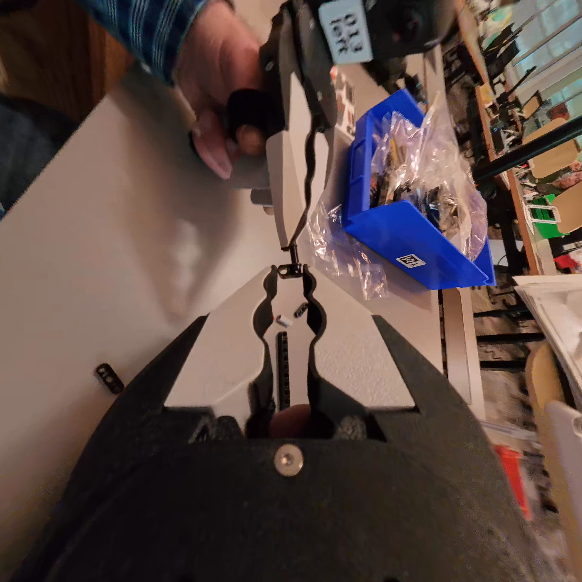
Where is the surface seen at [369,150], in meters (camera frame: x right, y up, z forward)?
(0.117, 0.208, 0.362)

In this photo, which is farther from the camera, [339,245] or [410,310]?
[410,310]

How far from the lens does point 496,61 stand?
4147mm

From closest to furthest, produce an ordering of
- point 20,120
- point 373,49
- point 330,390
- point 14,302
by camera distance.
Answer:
point 330,390, point 14,302, point 373,49, point 20,120

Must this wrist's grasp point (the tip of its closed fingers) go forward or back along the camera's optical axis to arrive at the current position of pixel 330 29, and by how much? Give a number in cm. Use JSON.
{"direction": "forward", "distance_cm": 2.0}

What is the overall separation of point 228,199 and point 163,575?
10.42 inches

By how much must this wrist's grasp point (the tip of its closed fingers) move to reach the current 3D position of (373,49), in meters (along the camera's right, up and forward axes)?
(0.058, 0.156, 0.020)

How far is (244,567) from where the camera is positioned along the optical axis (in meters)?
0.037

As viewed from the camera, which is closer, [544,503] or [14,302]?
[14,302]

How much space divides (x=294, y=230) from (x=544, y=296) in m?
0.284

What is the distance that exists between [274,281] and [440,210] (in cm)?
29.9

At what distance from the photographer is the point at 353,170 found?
0.363 m

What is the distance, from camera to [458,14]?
2719 mm

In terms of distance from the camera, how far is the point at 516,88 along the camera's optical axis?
14.022 ft

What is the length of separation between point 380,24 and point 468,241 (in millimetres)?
329

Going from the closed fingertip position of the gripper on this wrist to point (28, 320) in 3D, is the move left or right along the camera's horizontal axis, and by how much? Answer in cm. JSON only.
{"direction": "left", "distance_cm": 16.3}

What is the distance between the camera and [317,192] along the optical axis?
177 mm

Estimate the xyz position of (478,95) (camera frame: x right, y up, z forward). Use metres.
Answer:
(1.727, 1.797, 2.246)

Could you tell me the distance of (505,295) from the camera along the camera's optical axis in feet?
12.054

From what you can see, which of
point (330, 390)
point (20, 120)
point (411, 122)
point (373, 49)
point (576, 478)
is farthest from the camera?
point (411, 122)

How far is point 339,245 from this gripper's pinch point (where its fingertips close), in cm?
20.7

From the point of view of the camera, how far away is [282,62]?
0.450ft

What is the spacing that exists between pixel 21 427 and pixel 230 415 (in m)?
0.168

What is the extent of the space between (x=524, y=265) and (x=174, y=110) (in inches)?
81.78

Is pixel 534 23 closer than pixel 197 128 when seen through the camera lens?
No

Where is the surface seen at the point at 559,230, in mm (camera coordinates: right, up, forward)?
(1720, 386, 1566)

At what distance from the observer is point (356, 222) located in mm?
339
